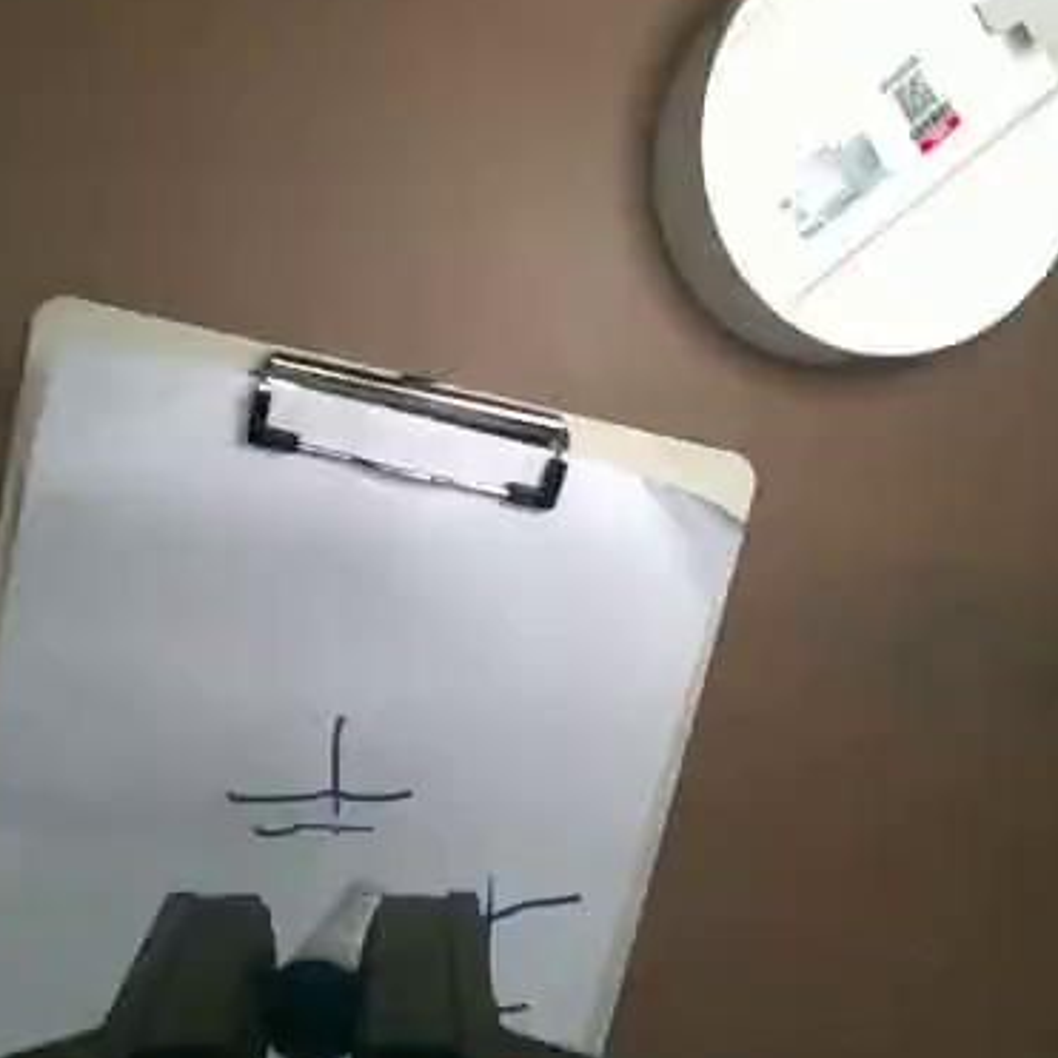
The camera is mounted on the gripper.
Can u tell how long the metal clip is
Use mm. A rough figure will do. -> 96
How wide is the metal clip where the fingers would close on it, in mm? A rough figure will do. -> 31
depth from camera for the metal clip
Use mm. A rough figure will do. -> 325
